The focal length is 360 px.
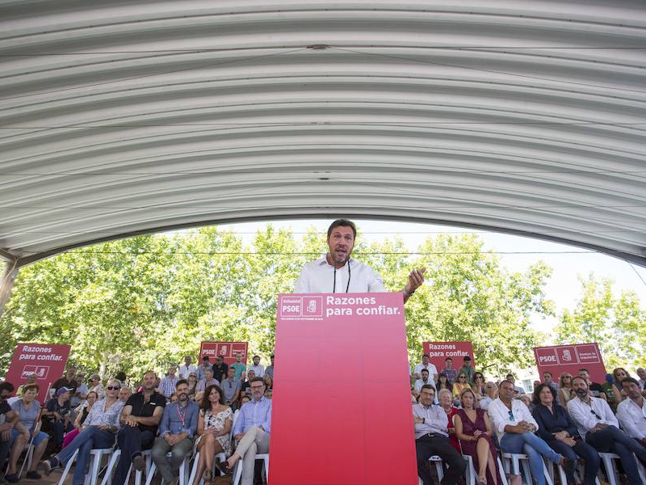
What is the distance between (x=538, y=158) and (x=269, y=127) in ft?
18.5

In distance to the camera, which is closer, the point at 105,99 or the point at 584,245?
the point at 105,99

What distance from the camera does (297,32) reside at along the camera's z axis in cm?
518

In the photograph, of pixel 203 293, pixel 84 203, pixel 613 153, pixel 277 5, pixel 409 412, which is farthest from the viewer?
pixel 203 293

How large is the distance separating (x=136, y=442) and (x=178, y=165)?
553 cm

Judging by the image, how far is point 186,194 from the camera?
9.47 metres

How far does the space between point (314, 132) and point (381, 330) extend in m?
6.51

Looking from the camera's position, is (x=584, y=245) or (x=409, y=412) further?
(x=584, y=245)

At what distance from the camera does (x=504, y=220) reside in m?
10.2

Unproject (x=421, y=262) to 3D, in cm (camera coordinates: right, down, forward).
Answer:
(722, 145, 2653)

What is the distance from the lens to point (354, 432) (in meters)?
1.52

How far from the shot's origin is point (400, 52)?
18.1ft

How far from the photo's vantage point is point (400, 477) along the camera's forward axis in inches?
58.3

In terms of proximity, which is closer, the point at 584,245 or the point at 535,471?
the point at 535,471

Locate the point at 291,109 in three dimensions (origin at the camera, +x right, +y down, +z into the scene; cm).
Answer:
(-60, -253, 691)

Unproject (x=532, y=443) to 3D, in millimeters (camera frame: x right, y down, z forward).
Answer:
(3125, 2990, 5362)

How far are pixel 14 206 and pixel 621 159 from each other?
1339cm

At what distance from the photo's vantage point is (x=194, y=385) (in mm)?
8473

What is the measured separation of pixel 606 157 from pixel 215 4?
7.78 m

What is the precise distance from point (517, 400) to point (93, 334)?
22176mm

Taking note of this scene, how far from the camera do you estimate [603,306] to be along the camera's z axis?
2720 cm

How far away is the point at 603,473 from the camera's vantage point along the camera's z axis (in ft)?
19.5

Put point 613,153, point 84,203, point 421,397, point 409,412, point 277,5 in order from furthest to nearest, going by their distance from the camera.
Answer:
point 84,203
point 613,153
point 421,397
point 277,5
point 409,412
